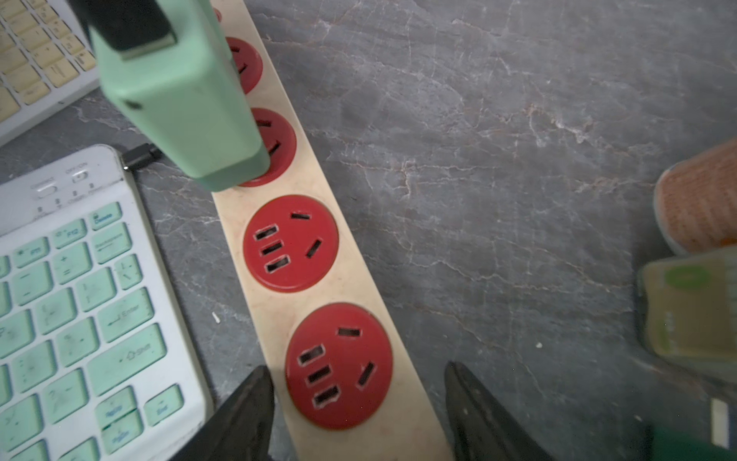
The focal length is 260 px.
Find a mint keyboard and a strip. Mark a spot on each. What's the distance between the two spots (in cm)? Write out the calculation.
Mint keyboard: at (79, 299), depth: about 11.6 cm
Strip: at (262, 307), depth: about 9.1 cm
Offset in the image plane: about 9.2 cm
Depth offset = 11.6 - 9.1 = 2.5 cm
Distance = sqrt(offset in the image plane^2 + depth offset^2) = sqrt(9.2^2 + 2.5^2) = 9.5 cm
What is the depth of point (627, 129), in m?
0.16
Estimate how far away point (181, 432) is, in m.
0.10
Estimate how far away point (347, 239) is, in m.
0.10
